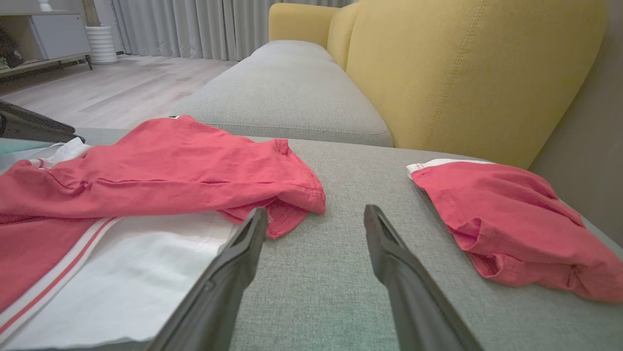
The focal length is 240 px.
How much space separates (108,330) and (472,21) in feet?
2.074

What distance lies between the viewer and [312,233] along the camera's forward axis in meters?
0.216

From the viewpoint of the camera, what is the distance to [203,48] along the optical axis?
3.212 m

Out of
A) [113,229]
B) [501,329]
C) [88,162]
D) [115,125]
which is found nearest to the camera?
[501,329]

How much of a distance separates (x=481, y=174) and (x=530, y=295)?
0.117 meters

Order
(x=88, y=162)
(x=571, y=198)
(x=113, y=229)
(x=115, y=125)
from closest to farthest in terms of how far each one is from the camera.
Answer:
(x=113, y=229) < (x=88, y=162) < (x=571, y=198) < (x=115, y=125)

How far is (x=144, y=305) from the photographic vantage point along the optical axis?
0.150 metres

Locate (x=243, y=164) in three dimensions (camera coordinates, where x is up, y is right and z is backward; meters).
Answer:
(0.030, -0.066, -0.232)

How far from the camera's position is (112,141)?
0.334m

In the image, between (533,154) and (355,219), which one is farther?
(533,154)

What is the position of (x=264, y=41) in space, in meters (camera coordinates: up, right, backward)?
(2.070, -0.638, -3.204)

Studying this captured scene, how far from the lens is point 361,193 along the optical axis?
0.902 ft

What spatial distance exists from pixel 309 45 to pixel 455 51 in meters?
1.973

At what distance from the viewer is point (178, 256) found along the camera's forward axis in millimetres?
179

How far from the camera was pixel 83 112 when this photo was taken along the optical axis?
1405 mm

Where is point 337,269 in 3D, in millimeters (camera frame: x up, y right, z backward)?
(-58, 20, -189)

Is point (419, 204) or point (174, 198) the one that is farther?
point (419, 204)

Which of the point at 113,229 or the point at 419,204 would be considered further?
the point at 419,204

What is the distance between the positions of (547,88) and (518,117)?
2.71 inches

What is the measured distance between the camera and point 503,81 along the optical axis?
0.447 m

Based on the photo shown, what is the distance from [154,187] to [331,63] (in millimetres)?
1344

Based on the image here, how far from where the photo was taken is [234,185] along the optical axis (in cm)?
19.9

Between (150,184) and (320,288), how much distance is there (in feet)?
0.506
